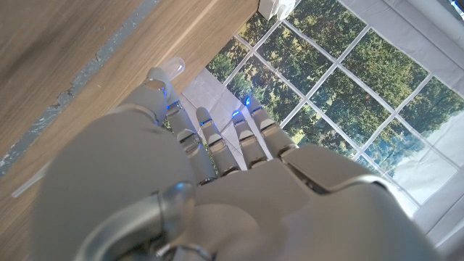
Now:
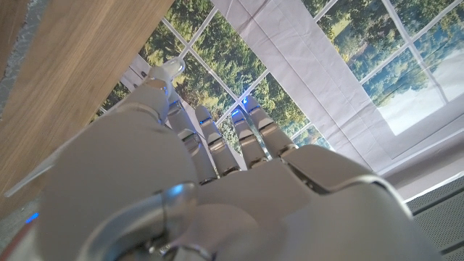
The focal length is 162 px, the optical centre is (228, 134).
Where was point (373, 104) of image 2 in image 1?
hidden
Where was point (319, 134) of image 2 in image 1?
hidden
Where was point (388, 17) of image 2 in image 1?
[335, 133]
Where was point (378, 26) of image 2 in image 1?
[328, 139]
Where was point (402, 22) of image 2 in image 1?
[348, 136]
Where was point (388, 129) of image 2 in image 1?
hidden
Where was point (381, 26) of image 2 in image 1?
[331, 139]
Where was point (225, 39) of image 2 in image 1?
hidden
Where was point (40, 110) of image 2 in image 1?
out of view
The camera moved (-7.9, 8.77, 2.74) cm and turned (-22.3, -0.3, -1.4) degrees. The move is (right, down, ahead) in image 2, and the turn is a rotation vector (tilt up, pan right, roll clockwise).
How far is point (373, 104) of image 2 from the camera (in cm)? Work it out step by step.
Match in image 1: hidden, so can't triangulate
Depth ≈ 45.0 cm
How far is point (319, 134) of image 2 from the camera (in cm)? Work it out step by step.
Match in image 1: hidden, so can't triangulate
Depth ≈ 49.5 cm
